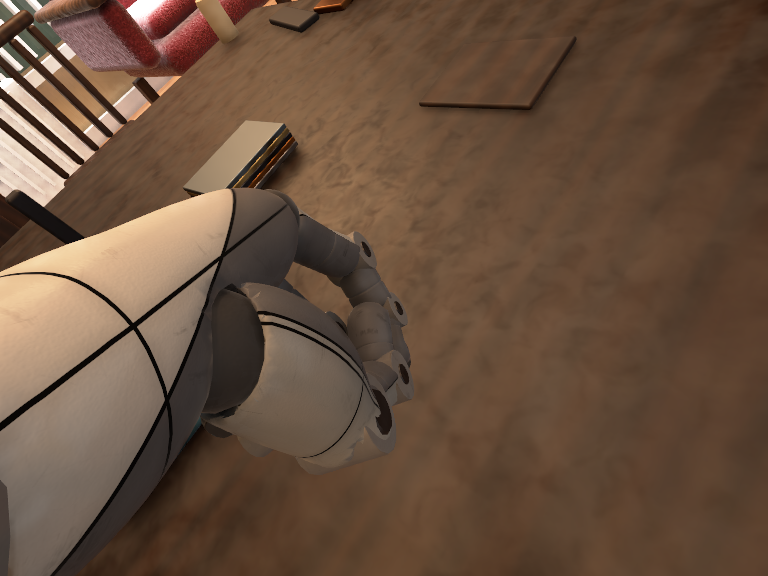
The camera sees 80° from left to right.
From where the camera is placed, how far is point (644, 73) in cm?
47.7

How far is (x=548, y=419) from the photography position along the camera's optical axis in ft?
1.05

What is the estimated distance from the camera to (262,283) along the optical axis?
0.10 m

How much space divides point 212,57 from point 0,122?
131.0 centimetres

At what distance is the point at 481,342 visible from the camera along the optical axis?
1.231 feet

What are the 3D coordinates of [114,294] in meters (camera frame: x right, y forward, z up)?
(-0.039, 0.066, -0.001)

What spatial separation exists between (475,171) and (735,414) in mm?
320

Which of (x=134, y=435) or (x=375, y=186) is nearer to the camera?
(x=134, y=435)

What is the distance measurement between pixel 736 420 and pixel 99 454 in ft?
1.10

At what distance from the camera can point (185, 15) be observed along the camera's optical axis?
2.50 metres

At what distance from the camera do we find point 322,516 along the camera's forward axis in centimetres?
34.6

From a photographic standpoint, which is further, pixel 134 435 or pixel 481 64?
pixel 481 64

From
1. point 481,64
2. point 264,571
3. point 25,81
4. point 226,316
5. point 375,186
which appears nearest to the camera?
point 226,316

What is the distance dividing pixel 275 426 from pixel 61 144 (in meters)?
2.42

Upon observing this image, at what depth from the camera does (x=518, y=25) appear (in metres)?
0.63

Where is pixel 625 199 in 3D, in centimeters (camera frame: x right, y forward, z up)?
(21.0, 39.8, 7.7)

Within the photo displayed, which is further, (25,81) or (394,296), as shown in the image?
(25,81)

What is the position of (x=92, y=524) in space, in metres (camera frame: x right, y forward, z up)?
(-0.037, 0.057, -0.030)

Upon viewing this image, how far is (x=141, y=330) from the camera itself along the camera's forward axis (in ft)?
0.21

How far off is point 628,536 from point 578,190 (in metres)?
0.29

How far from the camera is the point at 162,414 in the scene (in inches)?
2.54

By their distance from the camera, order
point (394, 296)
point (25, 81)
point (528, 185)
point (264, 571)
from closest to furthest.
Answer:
point (394, 296), point (264, 571), point (528, 185), point (25, 81)

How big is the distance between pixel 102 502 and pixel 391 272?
0.41m
